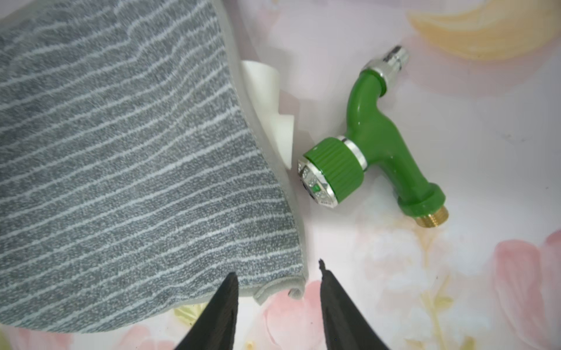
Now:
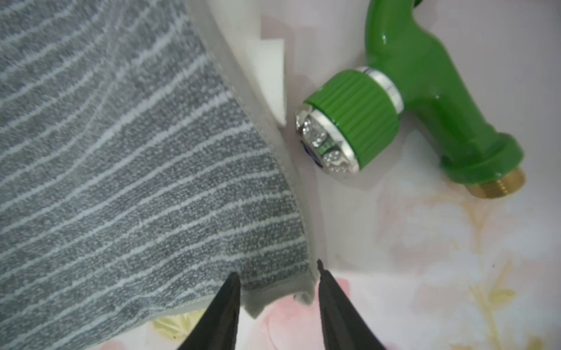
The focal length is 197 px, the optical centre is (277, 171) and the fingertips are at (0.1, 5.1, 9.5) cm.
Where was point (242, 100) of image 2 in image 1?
[266, 155]
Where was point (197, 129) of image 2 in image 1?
[233, 169]
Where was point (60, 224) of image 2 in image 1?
[112, 226]
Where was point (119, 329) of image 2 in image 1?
[152, 312]
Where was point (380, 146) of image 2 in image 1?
[351, 189]
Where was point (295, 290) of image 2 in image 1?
[291, 286]
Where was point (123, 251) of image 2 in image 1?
[161, 250]
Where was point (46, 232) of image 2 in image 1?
[101, 231]
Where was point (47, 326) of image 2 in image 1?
[97, 306]
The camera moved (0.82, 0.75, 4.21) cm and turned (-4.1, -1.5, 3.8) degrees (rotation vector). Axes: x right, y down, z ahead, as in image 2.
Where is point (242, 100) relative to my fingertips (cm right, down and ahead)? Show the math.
Match in image 1: (266, 155)
Lens distortion: small
Corrected for the turn = (266, 155) rotated by (4.1, 1.5, -3.8) degrees = (270, 141)
Shift in y = 141 - 100 = 41 px
Pixels from centre = 141 - 171 = -30 px
Depth = (focal length * move down - pixels from centre * move ahead) / shift = (197 * 0.75 - (-30) * 4.21) / 41 = (147.75 - (-126.3)) / 41 = 274.05 / 41 = 6.7 cm
Right of the camera = (x - centre x) * depth / focal length = (242 - 277) * 6.7 / 197 = -1.2 cm
Down from the camera = (y - centre y) * depth / focal length = (100 - 171) * 6.7 / 197 = -2.4 cm
From the fingertips = (right, down, depth) - fingertips = (-1.2, -2.4, 6.7) - (0.1, 5.1, 9.5) = (-1.3, -7.5, -2.8) cm
Would the fingertips close on that exact spot? no
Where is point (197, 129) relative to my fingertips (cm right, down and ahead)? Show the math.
Match in image 1: (233, 169)
Lens distortion: small
Corrected for the turn = (233, 169) rotated by (4.1, 1.5, -3.8) degrees = (238, 158)
Shift in x = 238 - 197 = 41 px
Pixels from centre = 238 - 277 = -39 px
Depth = (focal length * move right - pixels from centre * move ahead) / shift = (197 * 0.82 - (-39) * 4.21) / 41 = (161.54 - (-164.19)) / 41 = 325.73 / 41 = 7.9 cm
Right of the camera = (x - centre x) * depth / focal length = (197 - 277) * 7.9 / 197 = -3.2 cm
Down from the camera = (y - centre y) * depth / focal length = (129 - 171) * 7.9 / 197 = -1.7 cm
From the fingertips = (right, down, depth) - fingertips = (-3.2, -1.7, 7.9) - (0.1, 5.1, 9.5) = (-3.3, -6.8, -1.6) cm
Would the fingertips close on that exact spot? no
